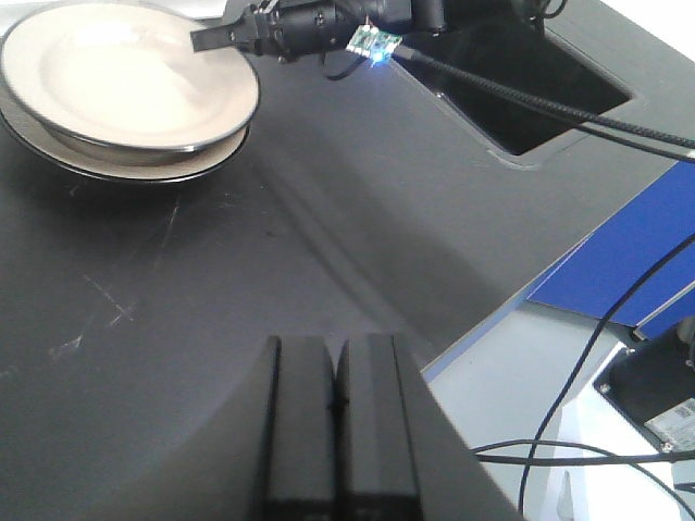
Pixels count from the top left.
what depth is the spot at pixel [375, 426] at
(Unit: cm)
Around 8.5 centimeters
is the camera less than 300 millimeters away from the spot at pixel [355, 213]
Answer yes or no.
No
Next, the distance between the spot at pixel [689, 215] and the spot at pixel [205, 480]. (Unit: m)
Around 1.500 meters
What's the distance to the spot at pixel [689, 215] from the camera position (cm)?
Around 131.0 centimeters
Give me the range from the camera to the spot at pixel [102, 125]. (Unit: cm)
Around 43.5 centimeters
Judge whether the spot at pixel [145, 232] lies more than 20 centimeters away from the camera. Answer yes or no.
Yes
